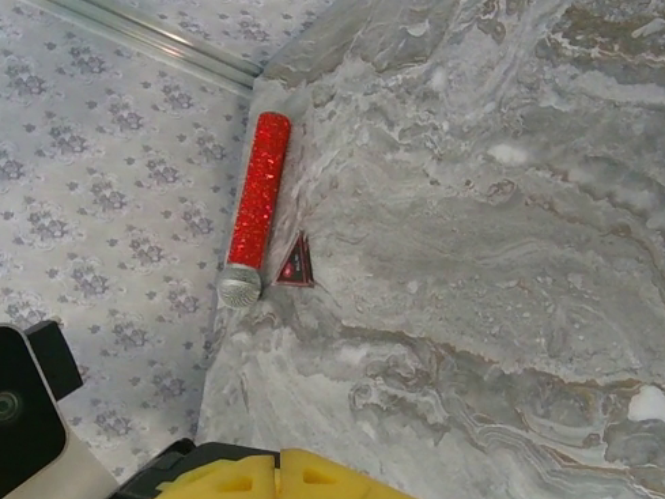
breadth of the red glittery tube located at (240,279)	0.039 metres.
